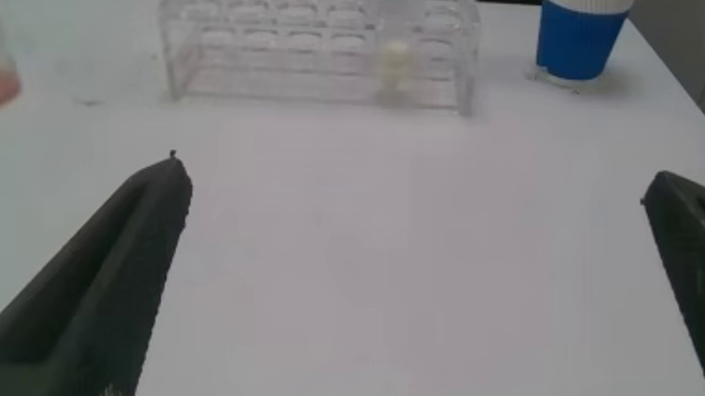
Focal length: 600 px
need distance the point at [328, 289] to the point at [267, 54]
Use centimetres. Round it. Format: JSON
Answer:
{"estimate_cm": 23}
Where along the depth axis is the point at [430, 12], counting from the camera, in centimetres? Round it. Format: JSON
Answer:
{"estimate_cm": 49}
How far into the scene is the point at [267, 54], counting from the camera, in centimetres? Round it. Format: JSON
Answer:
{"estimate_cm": 47}
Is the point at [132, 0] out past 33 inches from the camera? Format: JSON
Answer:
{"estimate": false}
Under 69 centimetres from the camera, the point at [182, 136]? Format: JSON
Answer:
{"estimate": true}
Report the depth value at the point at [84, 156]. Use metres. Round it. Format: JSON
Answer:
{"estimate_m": 0.42}
